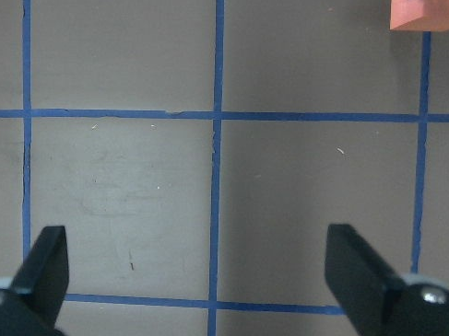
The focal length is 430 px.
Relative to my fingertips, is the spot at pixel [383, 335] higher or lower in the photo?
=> lower
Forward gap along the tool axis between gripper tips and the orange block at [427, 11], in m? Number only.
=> 0.289
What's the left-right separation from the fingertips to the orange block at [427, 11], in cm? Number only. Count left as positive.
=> -23.6
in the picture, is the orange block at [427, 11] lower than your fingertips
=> no
